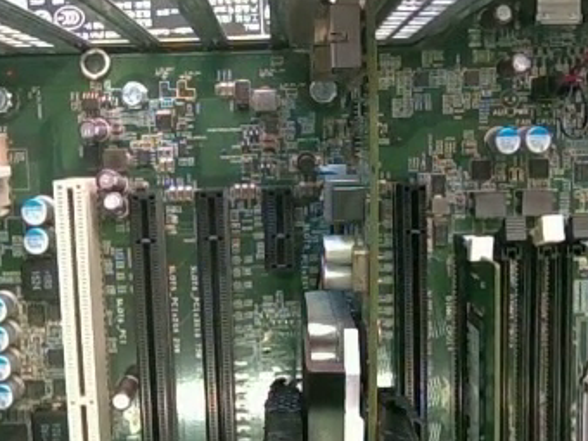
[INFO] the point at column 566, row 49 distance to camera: 21.0 cm.
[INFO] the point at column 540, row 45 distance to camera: 21.0 cm.
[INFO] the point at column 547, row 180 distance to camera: 21.8 cm.
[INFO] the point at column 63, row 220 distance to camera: 20.6 cm.
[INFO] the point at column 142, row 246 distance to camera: 21.6 cm.
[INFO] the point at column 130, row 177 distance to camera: 21.5 cm.
